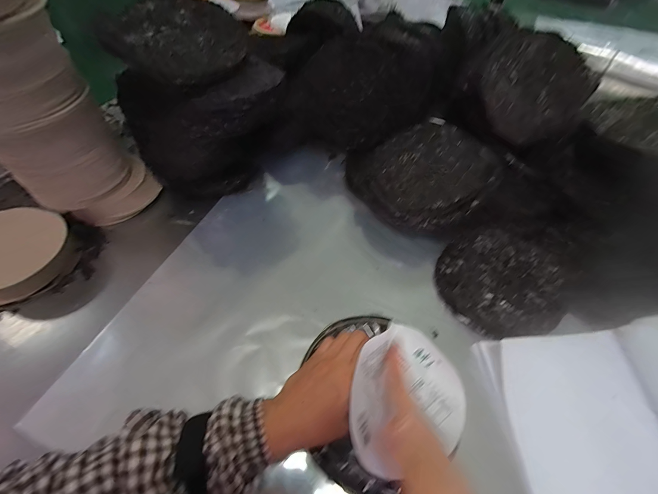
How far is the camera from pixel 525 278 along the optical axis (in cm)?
50.2

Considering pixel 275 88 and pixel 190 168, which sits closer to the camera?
pixel 275 88

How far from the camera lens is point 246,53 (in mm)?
476

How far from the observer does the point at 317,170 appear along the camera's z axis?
713 millimetres

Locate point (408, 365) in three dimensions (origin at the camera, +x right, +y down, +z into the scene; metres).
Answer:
(0.098, 0.146, 0.364)

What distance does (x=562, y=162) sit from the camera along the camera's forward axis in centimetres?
56.4

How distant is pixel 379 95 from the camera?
624mm

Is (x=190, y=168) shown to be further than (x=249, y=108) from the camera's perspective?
Yes

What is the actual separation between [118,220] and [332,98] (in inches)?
19.27

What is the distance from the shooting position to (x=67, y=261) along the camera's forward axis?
1.665 feet

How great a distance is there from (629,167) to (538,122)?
6.56 inches

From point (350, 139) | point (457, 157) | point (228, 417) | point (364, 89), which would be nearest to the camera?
point (228, 417)

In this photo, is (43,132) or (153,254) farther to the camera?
(153,254)

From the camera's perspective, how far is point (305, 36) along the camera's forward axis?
0.677 meters

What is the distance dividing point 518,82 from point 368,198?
35.9 centimetres

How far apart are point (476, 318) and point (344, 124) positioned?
474 millimetres

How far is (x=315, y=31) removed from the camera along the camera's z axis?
679 mm

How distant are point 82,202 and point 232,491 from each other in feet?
1.679

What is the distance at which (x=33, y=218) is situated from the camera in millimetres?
541

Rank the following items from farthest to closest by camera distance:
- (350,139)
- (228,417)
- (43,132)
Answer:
(350,139) > (43,132) > (228,417)

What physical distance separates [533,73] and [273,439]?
73.3 centimetres

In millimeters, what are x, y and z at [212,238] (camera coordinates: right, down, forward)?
(-221, -16, 561)

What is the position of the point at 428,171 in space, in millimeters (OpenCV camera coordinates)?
(182, -139, 543)
